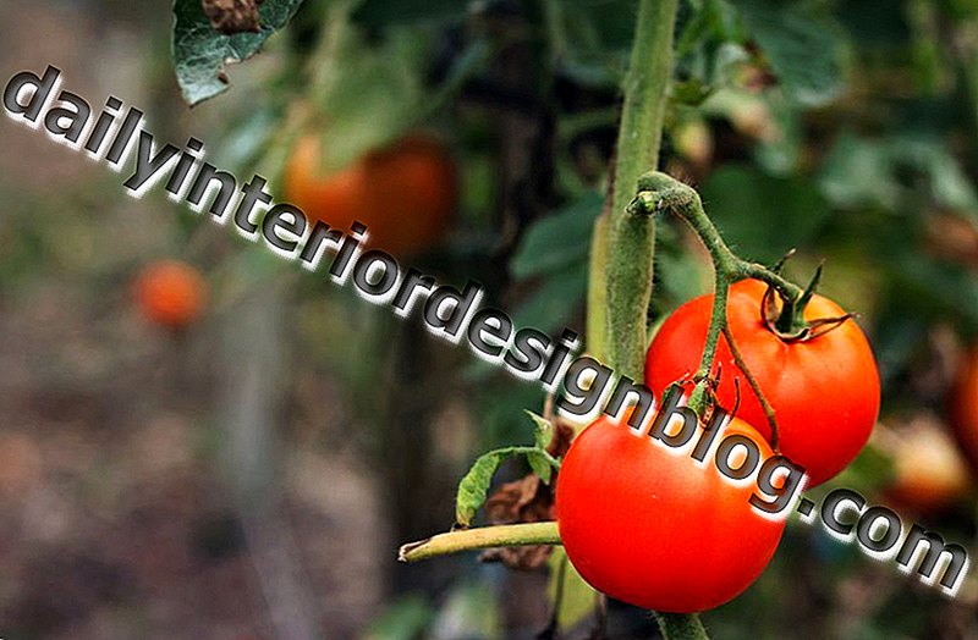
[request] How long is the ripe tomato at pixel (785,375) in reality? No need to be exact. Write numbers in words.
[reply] Three inches.
